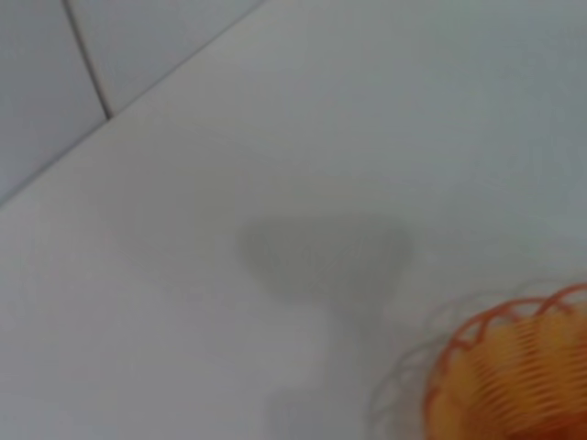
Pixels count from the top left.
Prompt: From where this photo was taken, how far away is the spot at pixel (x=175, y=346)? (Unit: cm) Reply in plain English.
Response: The distance between the lens and the spot at pixel (x=175, y=346) is 32.8 cm.

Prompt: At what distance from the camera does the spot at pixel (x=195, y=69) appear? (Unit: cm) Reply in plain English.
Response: The range from the camera to the spot at pixel (x=195, y=69) is 44.0 cm.

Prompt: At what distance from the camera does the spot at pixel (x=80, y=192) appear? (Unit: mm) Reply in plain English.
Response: The distance between the lens and the spot at pixel (x=80, y=192) is 389 mm.

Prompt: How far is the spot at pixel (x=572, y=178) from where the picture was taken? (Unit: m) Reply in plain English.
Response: In this image, the depth of the spot at pixel (x=572, y=178) is roughly 0.388 m.

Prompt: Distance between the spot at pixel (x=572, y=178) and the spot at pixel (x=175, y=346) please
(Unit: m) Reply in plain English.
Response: Between the spot at pixel (x=572, y=178) and the spot at pixel (x=175, y=346), the distance is 0.288 m.

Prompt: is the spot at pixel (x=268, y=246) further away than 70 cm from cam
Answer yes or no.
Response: No.

